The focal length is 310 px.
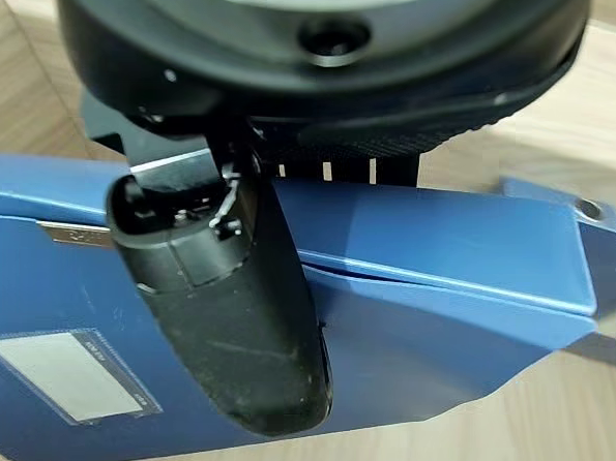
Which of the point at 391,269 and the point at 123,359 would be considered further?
the point at 123,359

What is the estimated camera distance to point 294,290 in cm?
7.5

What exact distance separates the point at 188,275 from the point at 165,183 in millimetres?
19

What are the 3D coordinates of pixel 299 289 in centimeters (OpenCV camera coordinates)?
(-0.2, 1.5, 7.7)

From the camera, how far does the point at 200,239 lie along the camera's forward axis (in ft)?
0.19

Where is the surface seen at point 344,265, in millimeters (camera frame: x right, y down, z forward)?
(10, 10, 85)

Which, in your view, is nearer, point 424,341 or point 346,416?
point 424,341

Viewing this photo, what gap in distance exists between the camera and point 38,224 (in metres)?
0.09

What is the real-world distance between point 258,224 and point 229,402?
0.168 ft

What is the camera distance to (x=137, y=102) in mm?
54

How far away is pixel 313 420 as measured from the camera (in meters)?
0.09

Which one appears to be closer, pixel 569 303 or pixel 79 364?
pixel 569 303

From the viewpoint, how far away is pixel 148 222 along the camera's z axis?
0.214ft

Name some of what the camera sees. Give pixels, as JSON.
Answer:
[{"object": "blue folder", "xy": [441, 284]}]

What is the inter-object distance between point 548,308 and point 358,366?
69 mm

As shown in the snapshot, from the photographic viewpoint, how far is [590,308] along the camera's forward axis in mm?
77

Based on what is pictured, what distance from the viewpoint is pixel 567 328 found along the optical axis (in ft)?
0.26

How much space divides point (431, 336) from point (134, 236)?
0.298 ft
